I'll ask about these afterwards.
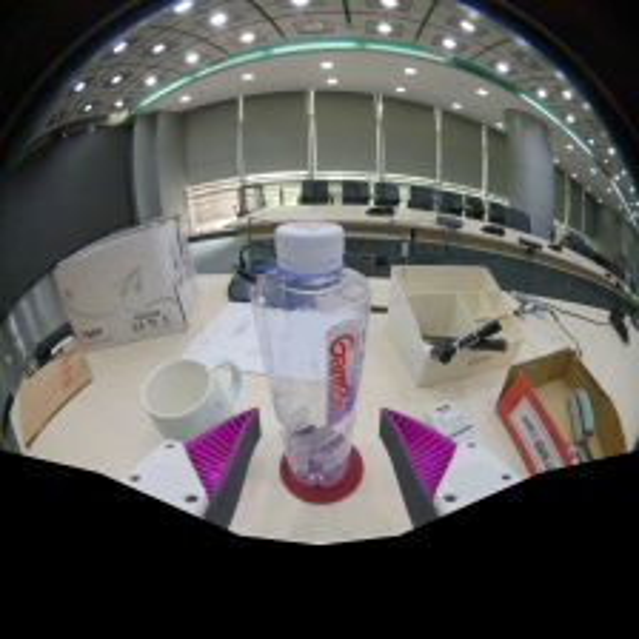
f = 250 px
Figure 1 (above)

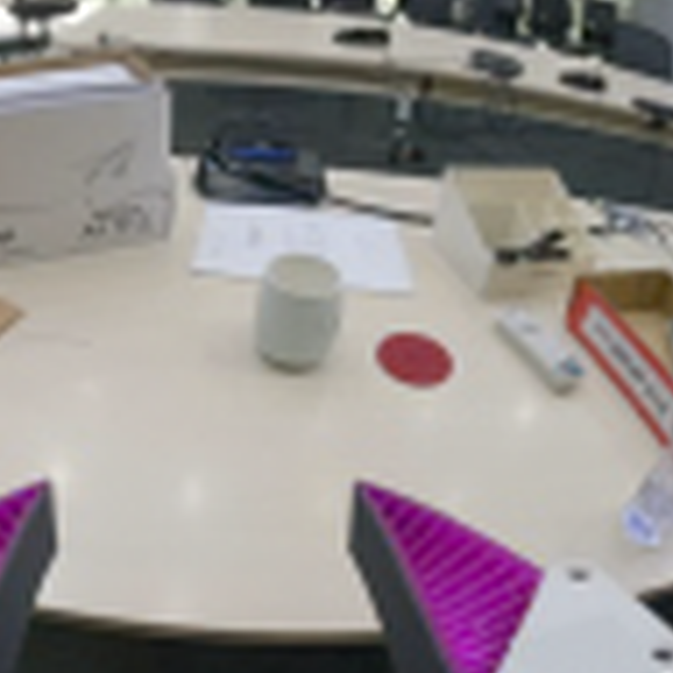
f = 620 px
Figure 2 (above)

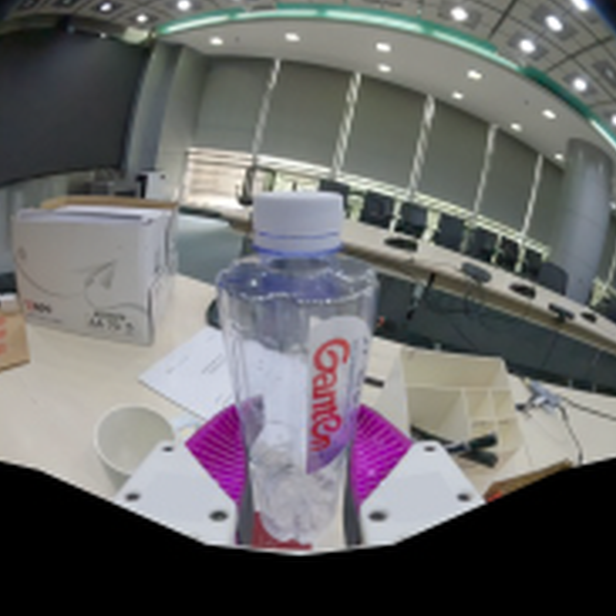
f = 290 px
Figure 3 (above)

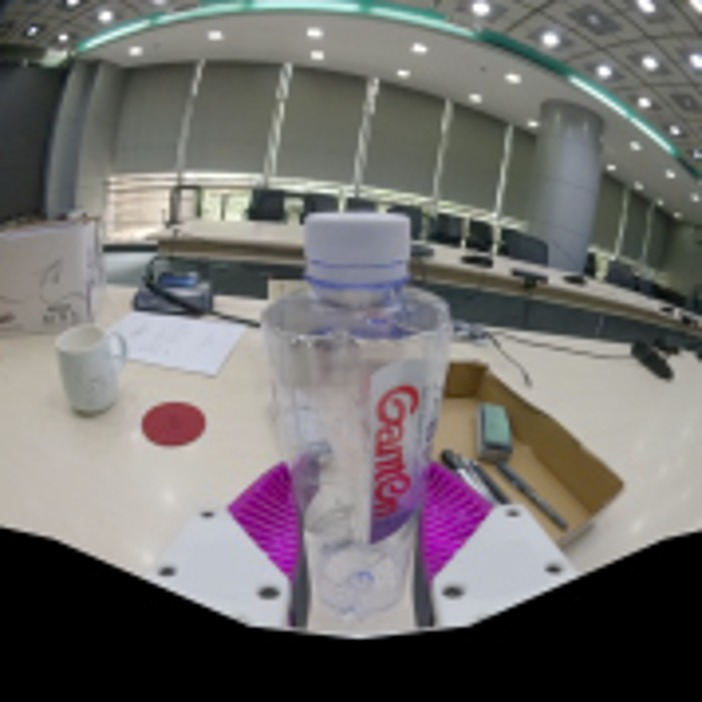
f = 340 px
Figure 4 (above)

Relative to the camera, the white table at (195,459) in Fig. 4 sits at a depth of thirty-six centimetres.
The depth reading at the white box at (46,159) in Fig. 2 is sixty-six centimetres.
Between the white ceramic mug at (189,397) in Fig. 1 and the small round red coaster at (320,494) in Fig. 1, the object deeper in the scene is the white ceramic mug.
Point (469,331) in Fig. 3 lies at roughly two hundred forty-four centimetres from the camera.
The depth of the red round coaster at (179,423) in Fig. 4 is forty-one centimetres.
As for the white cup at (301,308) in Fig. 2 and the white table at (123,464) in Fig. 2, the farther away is the white cup.
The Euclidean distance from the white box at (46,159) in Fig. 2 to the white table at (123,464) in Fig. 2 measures thirty-nine centimetres.
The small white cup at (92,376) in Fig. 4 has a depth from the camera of thirty-five centimetres.
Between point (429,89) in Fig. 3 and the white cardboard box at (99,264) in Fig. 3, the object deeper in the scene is point (429,89) in Fig. 3.
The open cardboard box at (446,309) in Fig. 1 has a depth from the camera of thirty-nine centimetres.
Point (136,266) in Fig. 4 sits three hundred seventy-six centimetres from the camera.
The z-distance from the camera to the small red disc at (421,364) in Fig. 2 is seventy-one centimetres.
